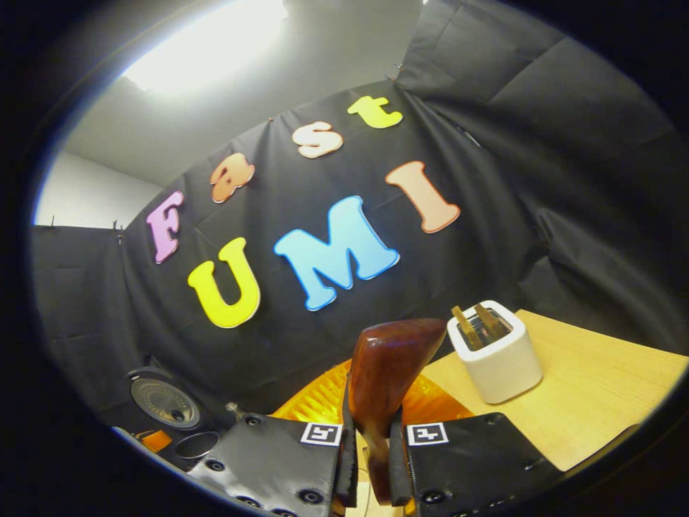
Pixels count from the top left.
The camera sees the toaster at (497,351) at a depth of 25.1 cm.
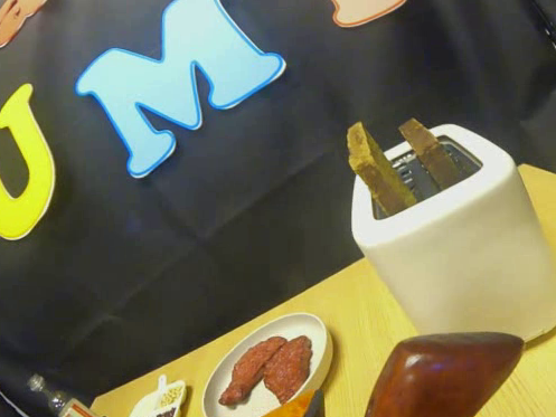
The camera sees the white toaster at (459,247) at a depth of 18.4 cm.
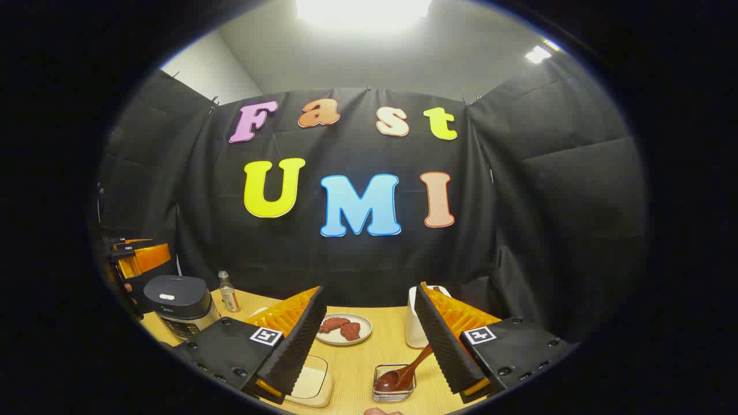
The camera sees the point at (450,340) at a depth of 6.3 cm.
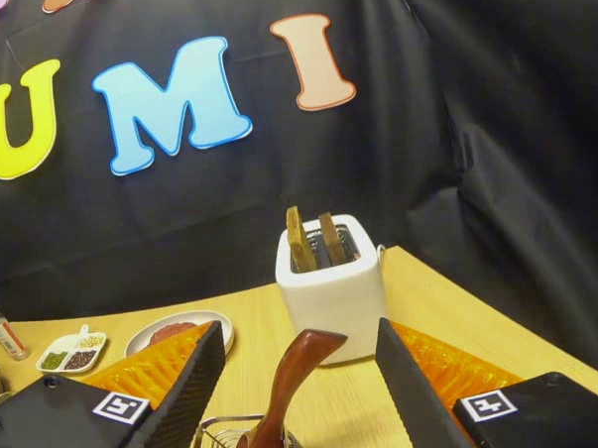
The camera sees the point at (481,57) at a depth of 55.0 cm.
